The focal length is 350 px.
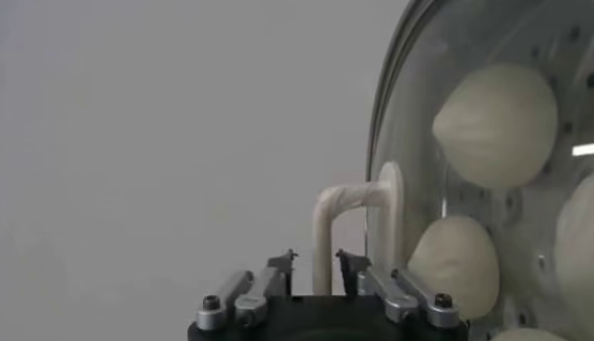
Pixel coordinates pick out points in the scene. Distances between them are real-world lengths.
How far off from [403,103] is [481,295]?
0.15 meters

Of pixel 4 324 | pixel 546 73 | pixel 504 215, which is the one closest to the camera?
pixel 546 73

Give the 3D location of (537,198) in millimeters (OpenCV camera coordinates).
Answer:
(149, 17, 214)

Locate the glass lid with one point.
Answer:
(512, 45)

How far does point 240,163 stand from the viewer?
509mm

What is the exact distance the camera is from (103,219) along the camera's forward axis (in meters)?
0.47

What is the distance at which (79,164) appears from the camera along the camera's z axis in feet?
1.57

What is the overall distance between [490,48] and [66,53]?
53.3 cm

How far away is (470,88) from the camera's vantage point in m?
0.22

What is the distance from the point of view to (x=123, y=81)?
19.90 inches

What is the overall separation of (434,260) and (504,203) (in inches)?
2.52

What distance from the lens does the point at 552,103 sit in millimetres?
196

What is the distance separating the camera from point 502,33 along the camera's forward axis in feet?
0.70

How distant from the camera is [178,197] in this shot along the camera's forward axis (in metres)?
0.49

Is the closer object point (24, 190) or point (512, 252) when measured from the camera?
point (512, 252)

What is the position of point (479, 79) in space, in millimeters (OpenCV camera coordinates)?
(114, -57, 220)

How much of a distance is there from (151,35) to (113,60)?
65mm

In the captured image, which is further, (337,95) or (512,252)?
(337,95)
